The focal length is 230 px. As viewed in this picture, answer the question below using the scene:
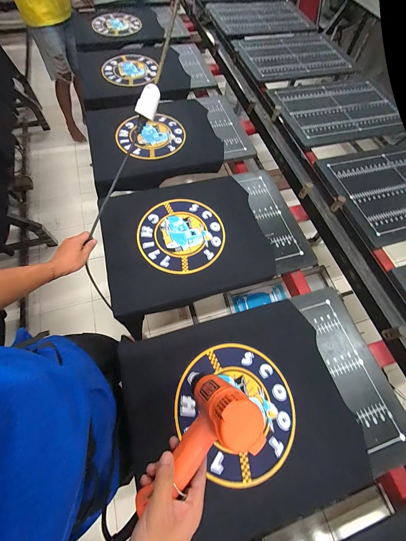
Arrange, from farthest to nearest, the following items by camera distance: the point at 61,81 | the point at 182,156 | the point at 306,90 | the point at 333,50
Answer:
the point at 61,81, the point at 333,50, the point at 306,90, the point at 182,156

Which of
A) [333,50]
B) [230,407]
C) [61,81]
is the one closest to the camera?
[230,407]

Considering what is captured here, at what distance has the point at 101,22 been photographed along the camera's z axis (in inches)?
53.39

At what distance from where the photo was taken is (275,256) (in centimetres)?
69.3

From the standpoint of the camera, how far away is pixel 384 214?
797 millimetres

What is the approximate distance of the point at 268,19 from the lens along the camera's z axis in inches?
58.96

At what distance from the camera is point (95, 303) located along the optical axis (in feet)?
5.157

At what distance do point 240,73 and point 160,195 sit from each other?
898mm

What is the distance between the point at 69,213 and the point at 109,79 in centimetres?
119.7

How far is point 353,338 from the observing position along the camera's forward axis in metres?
0.601

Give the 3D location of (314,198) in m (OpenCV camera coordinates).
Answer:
(0.363, -0.233, 0.756)

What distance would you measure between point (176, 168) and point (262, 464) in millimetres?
878

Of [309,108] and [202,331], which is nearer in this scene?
[202,331]

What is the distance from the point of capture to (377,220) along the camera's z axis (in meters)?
0.787

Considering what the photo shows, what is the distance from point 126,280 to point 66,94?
2.275m

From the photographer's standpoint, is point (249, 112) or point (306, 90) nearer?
point (249, 112)

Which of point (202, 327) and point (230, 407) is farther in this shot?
point (202, 327)

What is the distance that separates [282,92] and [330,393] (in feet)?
4.155

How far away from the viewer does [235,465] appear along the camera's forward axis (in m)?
0.474

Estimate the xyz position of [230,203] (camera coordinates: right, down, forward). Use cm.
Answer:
(9.2, -22.4, 77.5)

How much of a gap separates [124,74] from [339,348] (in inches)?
59.75

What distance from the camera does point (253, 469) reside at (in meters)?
0.476

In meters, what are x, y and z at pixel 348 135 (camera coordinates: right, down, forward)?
(0.611, -0.570, 0.976)
